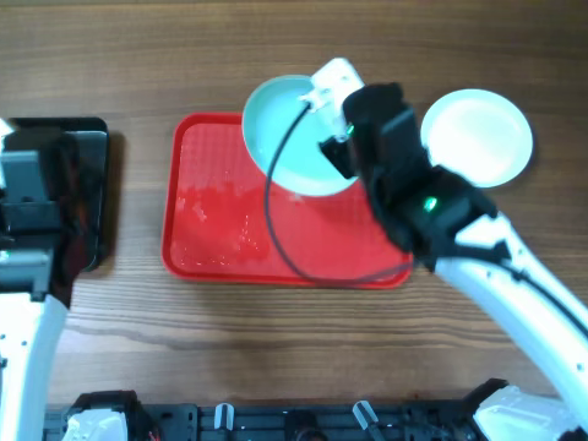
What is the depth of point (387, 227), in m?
0.521
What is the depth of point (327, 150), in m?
0.645
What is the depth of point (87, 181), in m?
0.644
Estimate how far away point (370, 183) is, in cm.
55.7
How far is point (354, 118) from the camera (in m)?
0.507
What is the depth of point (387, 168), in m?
0.520
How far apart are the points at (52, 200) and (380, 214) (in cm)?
30.8
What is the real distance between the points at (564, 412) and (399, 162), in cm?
28.6
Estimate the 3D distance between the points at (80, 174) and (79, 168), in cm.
0.8
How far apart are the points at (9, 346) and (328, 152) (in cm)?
38.4
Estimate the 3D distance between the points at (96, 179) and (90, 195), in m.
0.021
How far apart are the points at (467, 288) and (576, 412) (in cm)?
12.6
